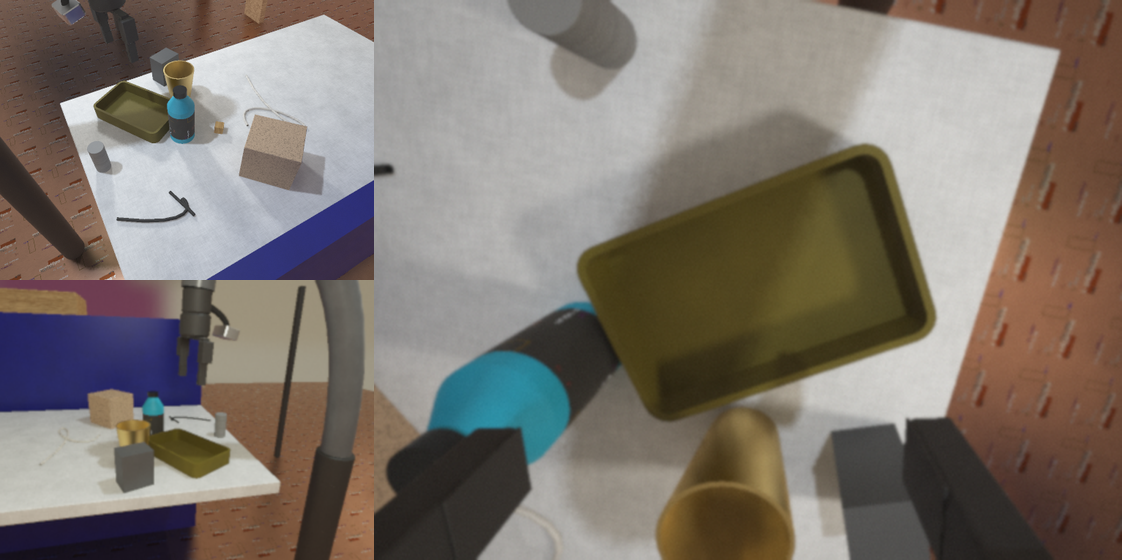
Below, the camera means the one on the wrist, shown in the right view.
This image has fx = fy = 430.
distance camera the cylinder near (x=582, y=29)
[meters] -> 0.209 m
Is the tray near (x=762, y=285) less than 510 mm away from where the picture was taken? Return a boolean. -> true
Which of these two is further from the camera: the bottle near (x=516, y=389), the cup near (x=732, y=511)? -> the cup
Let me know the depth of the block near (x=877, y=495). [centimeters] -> 25.1 cm
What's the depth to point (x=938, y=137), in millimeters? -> 260 mm
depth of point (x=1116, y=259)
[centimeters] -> 89.3 cm
